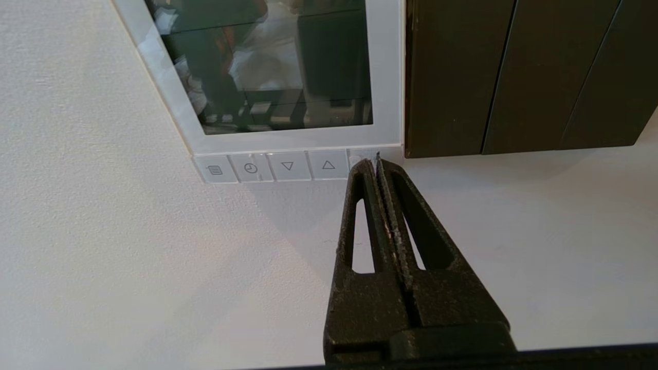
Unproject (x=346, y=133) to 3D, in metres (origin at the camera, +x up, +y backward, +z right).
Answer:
(0.020, -0.121, 0.005)

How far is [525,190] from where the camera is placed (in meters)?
0.147

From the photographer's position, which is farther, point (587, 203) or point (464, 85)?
point (587, 203)

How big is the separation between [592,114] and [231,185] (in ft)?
0.505

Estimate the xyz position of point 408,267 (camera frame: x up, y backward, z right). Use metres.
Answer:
(-0.019, -0.080, 0.018)

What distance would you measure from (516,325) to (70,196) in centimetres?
27.1

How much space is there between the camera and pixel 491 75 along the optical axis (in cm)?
11.1

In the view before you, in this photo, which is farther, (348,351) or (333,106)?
(333,106)

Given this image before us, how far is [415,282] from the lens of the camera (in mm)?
76

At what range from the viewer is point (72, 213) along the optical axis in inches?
7.21

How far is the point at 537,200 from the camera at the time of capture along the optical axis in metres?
0.150

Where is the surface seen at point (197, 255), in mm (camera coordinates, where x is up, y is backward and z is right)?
(-41, -199, -82)

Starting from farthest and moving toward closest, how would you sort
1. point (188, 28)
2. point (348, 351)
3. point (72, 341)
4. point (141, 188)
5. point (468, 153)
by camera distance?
point (72, 341)
point (141, 188)
point (468, 153)
point (188, 28)
point (348, 351)

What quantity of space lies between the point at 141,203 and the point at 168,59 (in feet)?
0.319

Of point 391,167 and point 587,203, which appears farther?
point 587,203

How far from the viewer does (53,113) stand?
0.146 meters

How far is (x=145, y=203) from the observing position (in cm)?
17.6

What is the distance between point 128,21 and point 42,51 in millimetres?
58

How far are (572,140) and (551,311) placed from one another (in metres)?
0.121

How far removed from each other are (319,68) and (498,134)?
0.072m

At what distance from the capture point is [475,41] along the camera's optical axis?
4.12 inches

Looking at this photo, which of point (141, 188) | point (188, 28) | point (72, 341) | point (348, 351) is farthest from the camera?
point (72, 341)

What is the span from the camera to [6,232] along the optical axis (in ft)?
0.633
